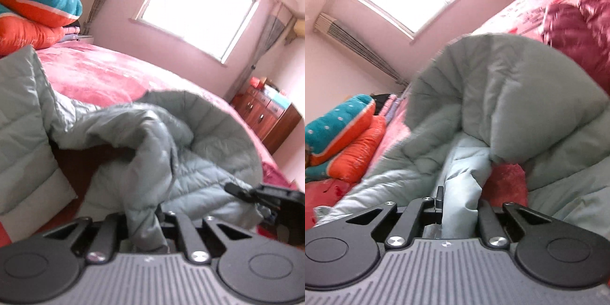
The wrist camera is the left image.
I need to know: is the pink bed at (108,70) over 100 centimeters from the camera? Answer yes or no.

no

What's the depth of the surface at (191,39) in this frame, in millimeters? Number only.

1966

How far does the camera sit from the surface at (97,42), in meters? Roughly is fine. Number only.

1.92

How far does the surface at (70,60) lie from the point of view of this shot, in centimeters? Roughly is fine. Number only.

63

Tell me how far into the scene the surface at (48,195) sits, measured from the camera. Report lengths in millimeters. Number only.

199

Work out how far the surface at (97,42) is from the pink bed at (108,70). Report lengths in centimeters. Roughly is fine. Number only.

175

